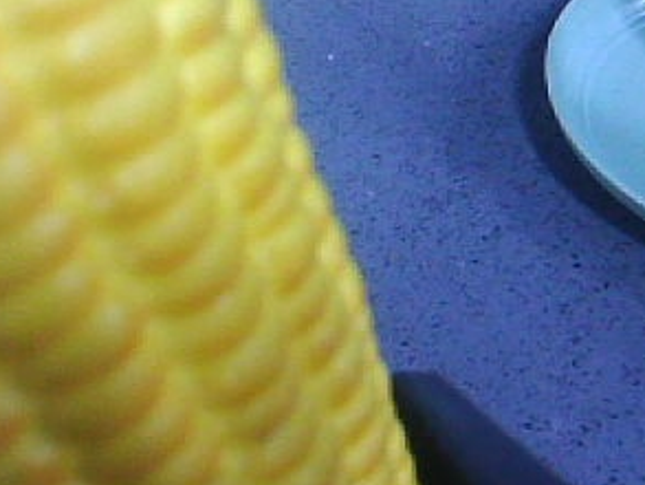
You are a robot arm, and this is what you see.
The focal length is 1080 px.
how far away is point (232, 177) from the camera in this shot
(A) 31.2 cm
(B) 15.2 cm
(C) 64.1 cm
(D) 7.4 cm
D

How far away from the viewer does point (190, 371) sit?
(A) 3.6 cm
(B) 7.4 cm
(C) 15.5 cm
B

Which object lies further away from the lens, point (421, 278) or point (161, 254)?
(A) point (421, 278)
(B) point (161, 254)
A

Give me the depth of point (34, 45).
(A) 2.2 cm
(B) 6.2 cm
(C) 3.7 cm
B

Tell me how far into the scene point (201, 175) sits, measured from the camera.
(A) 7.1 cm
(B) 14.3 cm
A

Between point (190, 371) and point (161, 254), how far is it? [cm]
0.9 cm

